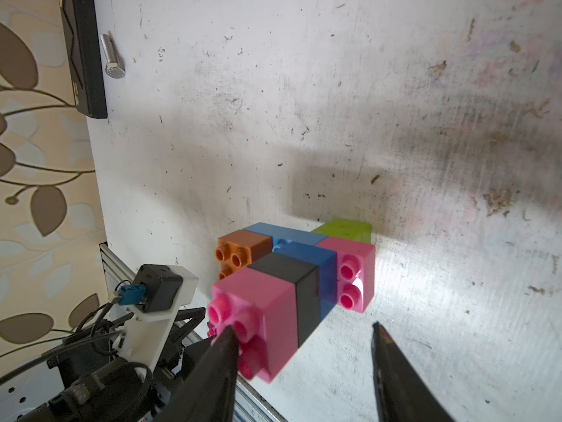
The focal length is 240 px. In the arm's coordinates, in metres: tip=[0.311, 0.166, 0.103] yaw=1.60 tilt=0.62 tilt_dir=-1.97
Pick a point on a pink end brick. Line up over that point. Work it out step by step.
Pink end brick: pixel (355, 254)
Going straight down, the gripper lands at: (351, 287)
Error right in the image ≈ -0.001 m
Error up in the image ≈ 0.017 m
Image right, in the arm's axes = (cos(yaw), sin(yaw)) = (cos(1.60), sin(1.60)) = (-0.029, 1.000)
Image up, in the arm's axes = (-sin(yaw), cos(yaw)) = (-1.000, -0.029)
Move = error right × image right + error up × image up = -0.001 × (-0.029, 1.000) + 0.017 × (-1.000, -0.029) = (-0.017, -0.001) m
Goal = tip + move = (0.311, 0.166) + (-0.017, -0.001) = (0.294, 0.165) m
Length of the move = √((-0.017)² + (-0.001)²) = 0.017 m
Lined up before moving (within 0.02 m)? 0.017 < 0.02, so yes
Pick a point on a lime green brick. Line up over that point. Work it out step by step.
Lime green brick: pixel (344, 229)
Going straight down, the gripper lands at: (351, 287)
Error right in the image ≈ -0.025 m
Error up in the image ≈ 0.017 m
Image right, in the arm's axes = (cos(yaw), sin(yaw)) = (cos(1.60), sin(1.60)) = (-0.029, 1.000)
Image up, in the arm's axes = (-sin(yaw), cos(yaw)) = (-1.000, -0.029)
Move = error right × image right + error up × image up = -0.025 × (-0.029, 1.000) + 0.017 × (-1.000, -0.029) = (-0.016, -0.025) m
Goal = tip + move = (0.311, 0.166) + (-0.016, -0.025) = (0.295, 0.141) m
Length of the move = √((-0.016)² + (-0.025)²) = 0.030 m
Lined up before moving (within 0.02 m)? 0.030 ≥ 0.02, so no
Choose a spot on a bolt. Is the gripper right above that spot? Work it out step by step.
Bolt: pixel (114, 69)
Going straight down, the gripper lands at: (351, 287)
Error right in the image ≈ -0.402 m
Error up in the image ≈ 0.178 m
Image right, in the arm's axes = (cos(yaw), sin(yaw)) = (cos(1.60), sin(1.60)) = (-0.029, 1.000)
Image up, in the arm's axes = (-sin(yaw), cos(yaw)) = (-1.000, -0.029)
Move = error right × image right + error up × image up = -0.402 × (-0.029, 1.000) + 0.178 × (-1.000, -0.029) = (-0.166, -0.407) m
Goal = tip + move = (0.311, 0.166) + (-0.166, -0.407) = (0.145, -0.241) m
Length of the move = √((-0.166)² + (-0.407)²) = 0.440 m
Lined up (within 0.02 m)? 0.440 ≥ 0.02, so no
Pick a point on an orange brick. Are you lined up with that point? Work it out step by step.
Orange brick: pixel (243, 247)
Going straight down, the gripper lands at: (351, 287)
Error right in the image ≈ -0.069 m
Error up in the image ≈ 0.013 m
Image right, in the arm's axes = (cos(yaw), sin(yaw)) = (cos(1.60), sin(1.60)) = (-0.029, 1.000)
Image up, in the arm's axes = (-sin(yaw), cos(yaw)) = (-1.000, -0.029)
Move = error right × image right + error up × image up = -0.069 × (-0.029, 1.000) + 0.013 × (-1.000, -0.029) = (-0.011, -0.069) m
Goal = tip + move = (0.311, 0.166) + (-0.011, -0.069) = (0.300, 0.097) m
Length of the move = √((-0.011)² + (-0.069)²) = 0.070 m
Lined up (within 0.02 m)? 0.070 ≥ 0.02, so no
